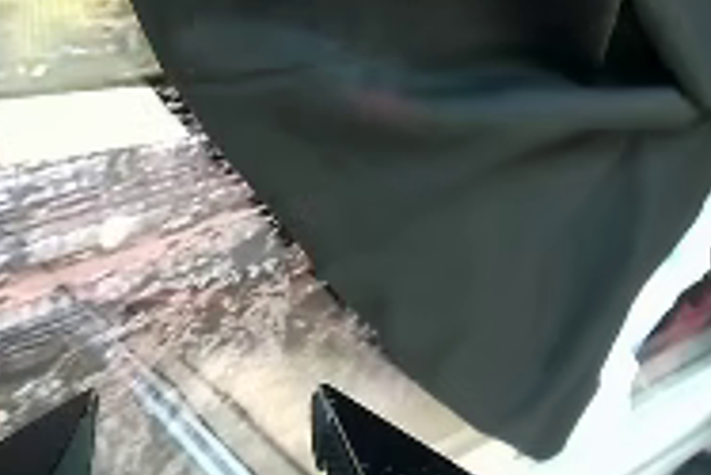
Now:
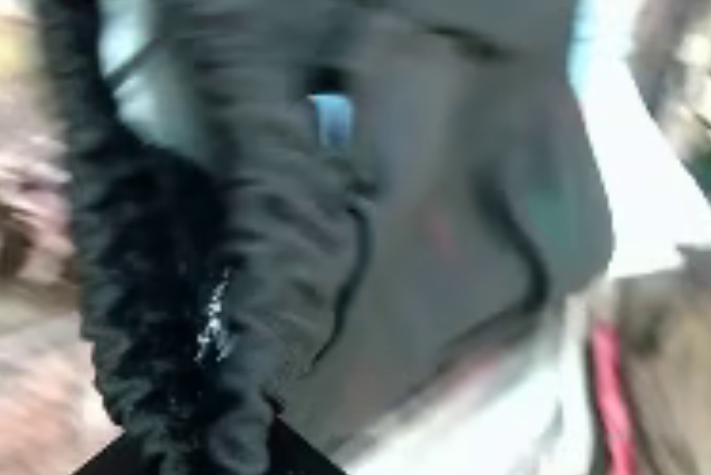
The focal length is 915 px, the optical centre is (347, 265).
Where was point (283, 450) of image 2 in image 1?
on the gripper
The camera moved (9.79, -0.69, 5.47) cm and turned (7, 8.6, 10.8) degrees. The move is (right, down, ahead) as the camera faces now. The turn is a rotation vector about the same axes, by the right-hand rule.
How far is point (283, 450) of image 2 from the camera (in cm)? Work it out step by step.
Same point in image 1: it moves with the camera, so can't triangulate
Depth ≈ 12.9 cm
